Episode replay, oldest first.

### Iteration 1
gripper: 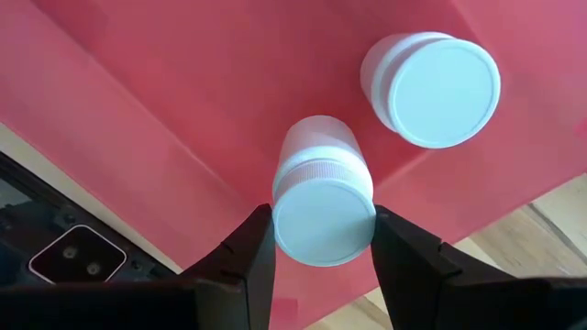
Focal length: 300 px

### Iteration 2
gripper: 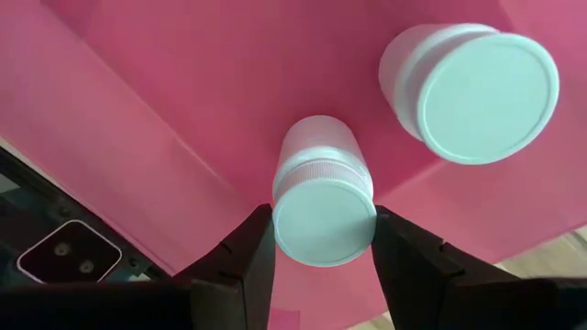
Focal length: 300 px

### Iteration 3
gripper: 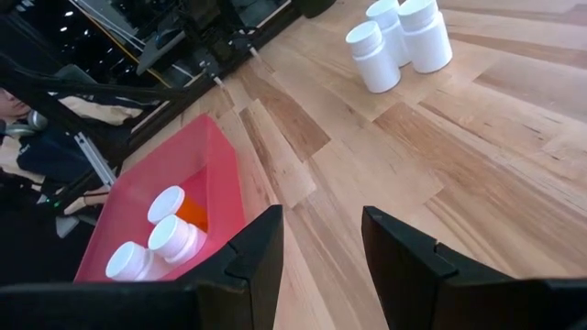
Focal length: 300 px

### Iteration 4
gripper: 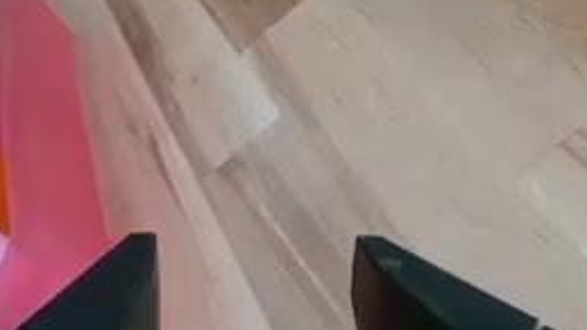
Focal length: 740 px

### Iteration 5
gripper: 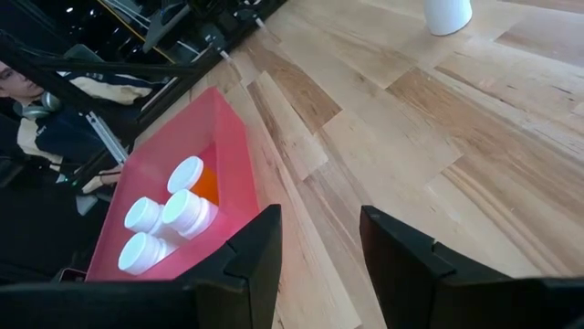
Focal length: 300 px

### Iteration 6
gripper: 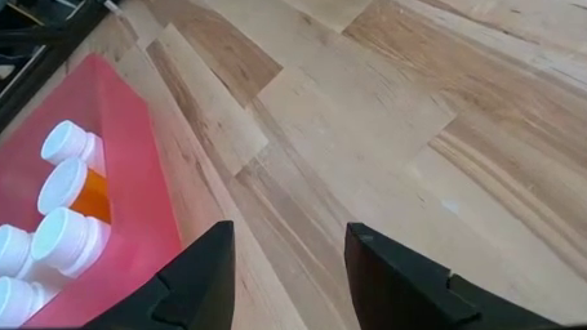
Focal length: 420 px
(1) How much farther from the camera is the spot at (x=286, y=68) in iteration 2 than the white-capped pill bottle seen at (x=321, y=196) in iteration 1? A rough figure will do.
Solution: 2 in.
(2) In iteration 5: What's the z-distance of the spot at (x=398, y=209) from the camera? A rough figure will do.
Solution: 9 in.
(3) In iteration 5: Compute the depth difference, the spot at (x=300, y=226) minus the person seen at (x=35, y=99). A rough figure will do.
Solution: -42 in.
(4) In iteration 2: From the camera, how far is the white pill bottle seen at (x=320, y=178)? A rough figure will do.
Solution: 4 in.
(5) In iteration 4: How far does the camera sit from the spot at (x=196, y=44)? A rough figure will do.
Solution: 14 in.
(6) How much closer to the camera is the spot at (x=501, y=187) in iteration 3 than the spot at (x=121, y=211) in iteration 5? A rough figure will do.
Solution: 7 in.
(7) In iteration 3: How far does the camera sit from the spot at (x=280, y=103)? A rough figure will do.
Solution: 18 in.
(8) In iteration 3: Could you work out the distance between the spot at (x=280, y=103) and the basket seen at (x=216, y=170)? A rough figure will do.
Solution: 7 in.
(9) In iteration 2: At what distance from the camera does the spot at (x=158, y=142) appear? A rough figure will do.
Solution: 7 in.
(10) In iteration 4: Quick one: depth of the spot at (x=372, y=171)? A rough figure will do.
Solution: 10 in.
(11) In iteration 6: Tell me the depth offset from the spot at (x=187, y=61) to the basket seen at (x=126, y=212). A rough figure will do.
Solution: -7 in.
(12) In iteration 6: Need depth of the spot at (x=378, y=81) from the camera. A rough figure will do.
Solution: 10 in.
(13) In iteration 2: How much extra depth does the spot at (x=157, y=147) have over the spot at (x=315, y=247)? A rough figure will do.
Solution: 3 in.
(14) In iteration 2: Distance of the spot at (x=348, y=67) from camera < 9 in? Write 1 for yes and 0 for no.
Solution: 1
